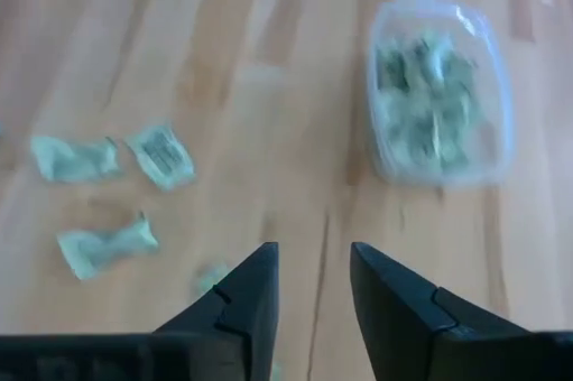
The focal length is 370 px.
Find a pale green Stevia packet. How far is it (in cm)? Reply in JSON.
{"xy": [164, 160], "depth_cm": 25.9}
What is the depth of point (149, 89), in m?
0.282
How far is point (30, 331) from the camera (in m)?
0.219
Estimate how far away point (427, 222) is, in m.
0.266
